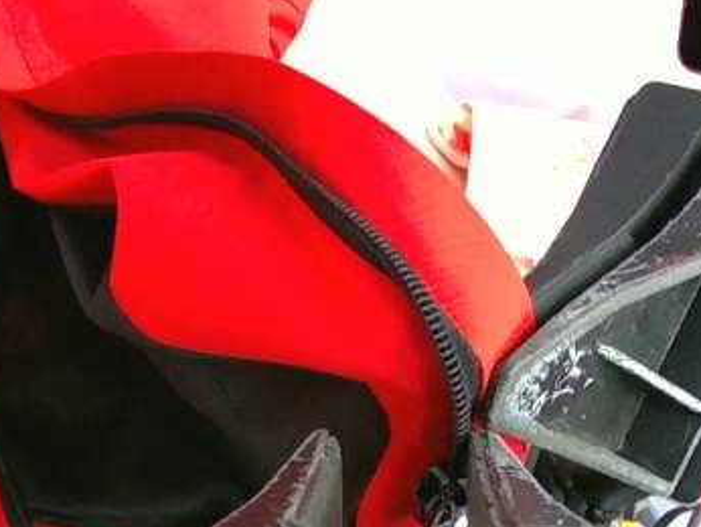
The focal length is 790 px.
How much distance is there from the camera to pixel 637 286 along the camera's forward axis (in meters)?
0.16

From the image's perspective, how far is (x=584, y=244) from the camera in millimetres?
176

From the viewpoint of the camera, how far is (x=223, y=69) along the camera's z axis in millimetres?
176

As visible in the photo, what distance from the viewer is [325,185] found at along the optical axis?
0.519 ft

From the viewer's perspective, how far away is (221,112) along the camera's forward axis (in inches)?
7.05

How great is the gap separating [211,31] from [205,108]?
0.413 ft

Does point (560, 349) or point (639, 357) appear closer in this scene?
point (560, 349)

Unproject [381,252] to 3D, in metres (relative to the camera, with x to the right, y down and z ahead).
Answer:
(0.006, -0.002, 0.148)

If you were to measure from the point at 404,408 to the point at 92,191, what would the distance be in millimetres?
117

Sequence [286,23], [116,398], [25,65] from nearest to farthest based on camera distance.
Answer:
[25,65]
[116,398]
[286,23]

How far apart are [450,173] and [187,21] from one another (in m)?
0.34

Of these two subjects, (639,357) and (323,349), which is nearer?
(323,349)

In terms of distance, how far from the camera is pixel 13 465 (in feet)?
0.88

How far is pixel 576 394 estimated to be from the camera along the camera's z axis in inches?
6.46

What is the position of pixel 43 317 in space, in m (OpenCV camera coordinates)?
(-0.117, 0.021, 0.309)

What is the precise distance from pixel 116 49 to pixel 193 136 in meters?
0.11

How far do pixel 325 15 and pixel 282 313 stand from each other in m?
0.50

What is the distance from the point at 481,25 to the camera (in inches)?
27.38

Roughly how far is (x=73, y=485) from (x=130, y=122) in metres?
0.14

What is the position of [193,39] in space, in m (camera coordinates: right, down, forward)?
(-0.055, -0.078, 0.293)

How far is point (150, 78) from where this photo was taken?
0.644 feet

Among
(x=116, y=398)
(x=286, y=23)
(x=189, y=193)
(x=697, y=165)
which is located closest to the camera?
(x=189, y=193)

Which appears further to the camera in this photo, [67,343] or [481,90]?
[481,90]
